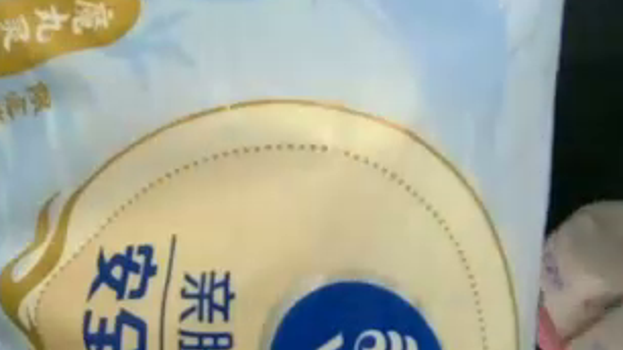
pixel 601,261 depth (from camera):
0.51 m
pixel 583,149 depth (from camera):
0.69 m
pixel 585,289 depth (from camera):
0.50 m
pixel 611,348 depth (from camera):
0.48 m
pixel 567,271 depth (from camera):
0.50 m
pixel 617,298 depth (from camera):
0.49 m
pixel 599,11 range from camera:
0.53 m
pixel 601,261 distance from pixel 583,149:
0.21 m
